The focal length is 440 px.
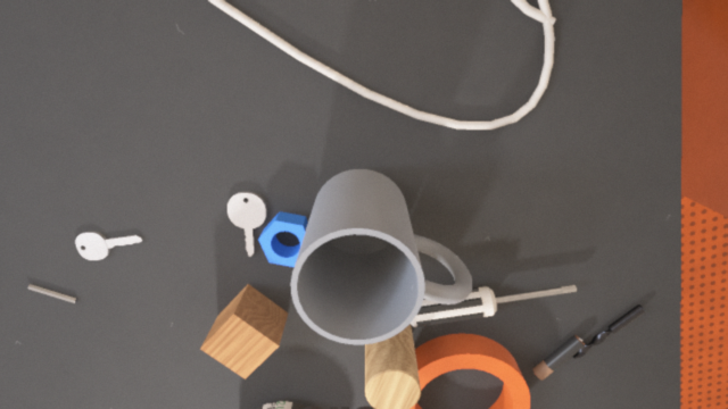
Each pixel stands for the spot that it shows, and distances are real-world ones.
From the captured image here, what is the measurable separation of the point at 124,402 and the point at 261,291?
16.5cm

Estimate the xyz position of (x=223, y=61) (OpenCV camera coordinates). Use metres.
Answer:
(-0.087, -0.089, 0.272)

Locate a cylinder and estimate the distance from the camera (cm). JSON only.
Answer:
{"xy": [393, 373], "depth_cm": 27.6}

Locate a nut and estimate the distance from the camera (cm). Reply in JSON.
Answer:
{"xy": [274, 245], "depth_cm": 30.5}

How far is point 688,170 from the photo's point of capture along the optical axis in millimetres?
762

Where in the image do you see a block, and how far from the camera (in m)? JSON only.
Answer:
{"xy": [246, 332], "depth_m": 0.296}

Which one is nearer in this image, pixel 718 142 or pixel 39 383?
pixel 39 383

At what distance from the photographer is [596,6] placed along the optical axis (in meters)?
0.260

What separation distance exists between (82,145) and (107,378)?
0.197m

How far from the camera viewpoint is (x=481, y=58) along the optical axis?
0.270 metres

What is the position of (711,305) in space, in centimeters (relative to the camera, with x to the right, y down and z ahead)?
(92.7, 26.9, 116.6)

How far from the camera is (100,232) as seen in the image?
1.027 feet

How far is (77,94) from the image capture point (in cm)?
27.9

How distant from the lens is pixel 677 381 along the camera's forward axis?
358 mm

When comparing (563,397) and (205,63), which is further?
(563,397)

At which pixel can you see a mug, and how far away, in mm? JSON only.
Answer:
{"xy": [366, 268], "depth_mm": 293}

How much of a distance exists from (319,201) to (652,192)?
9.00 inches

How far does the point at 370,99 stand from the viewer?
0.917 feet

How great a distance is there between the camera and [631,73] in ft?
0.896

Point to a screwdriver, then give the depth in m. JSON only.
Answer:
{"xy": [476, 305], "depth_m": 0.309}

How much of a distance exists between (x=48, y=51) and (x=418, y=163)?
0.794 ft

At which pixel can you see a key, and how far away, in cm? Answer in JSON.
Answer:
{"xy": [247, 215], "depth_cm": 30.4}

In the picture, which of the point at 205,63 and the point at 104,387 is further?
the point at 104,387
